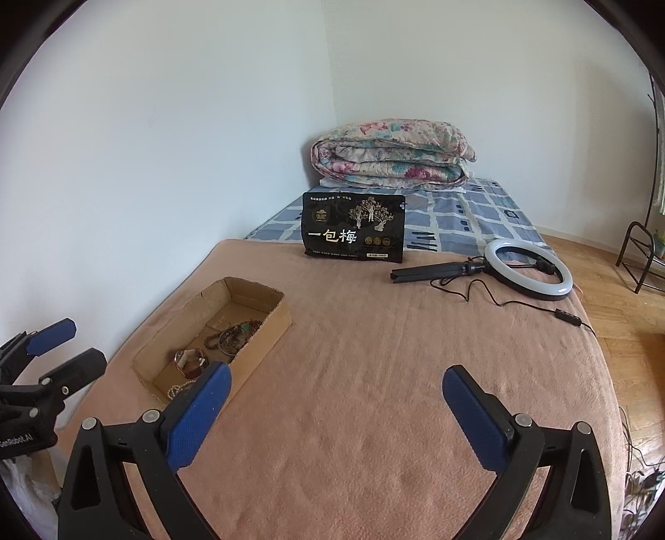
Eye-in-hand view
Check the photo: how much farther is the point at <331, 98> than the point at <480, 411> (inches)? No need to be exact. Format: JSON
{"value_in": 47}
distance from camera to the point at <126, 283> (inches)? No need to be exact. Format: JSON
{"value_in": 17}
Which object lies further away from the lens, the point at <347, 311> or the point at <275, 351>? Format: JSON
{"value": "point at <347, 311>"}
